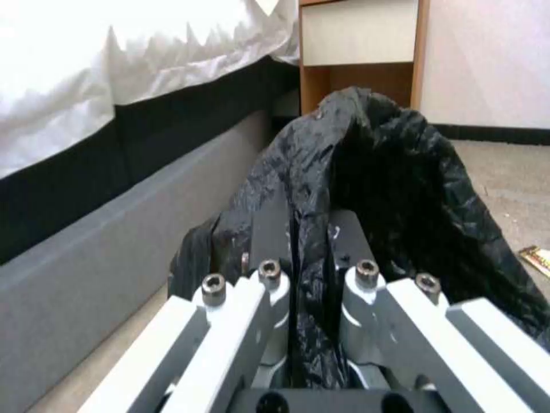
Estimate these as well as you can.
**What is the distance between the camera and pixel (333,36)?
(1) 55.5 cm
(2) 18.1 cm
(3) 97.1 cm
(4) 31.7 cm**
3

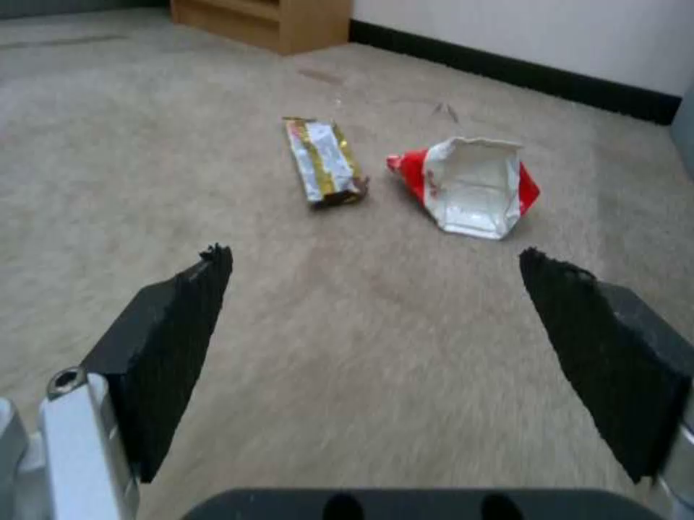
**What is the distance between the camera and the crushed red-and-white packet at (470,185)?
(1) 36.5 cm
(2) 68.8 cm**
1

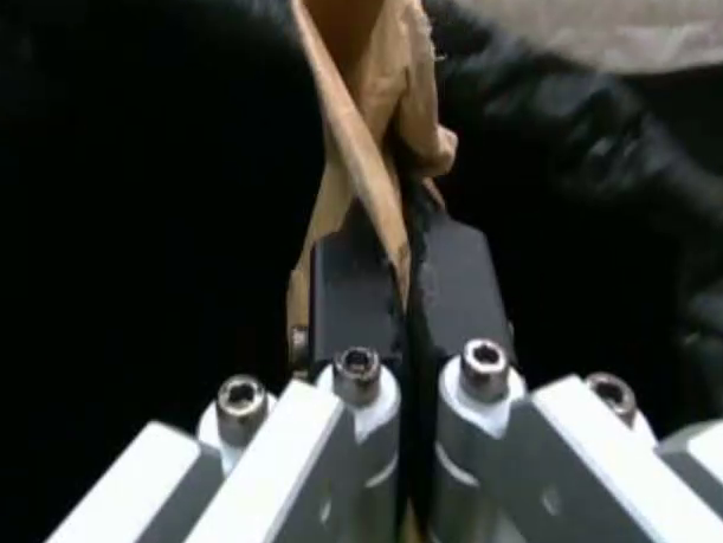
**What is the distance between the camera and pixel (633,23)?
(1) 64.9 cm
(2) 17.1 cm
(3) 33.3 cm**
1

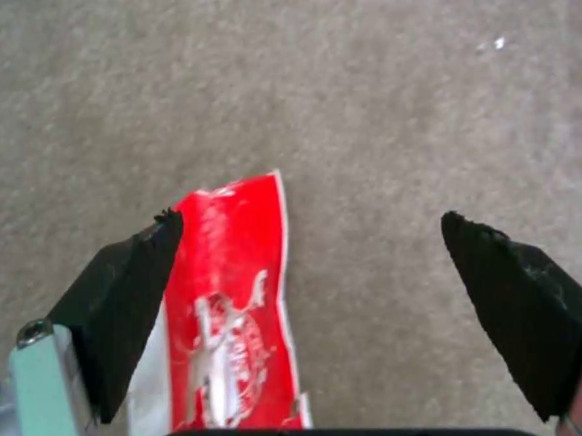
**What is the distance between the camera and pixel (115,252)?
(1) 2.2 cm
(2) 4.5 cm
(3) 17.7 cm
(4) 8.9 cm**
4

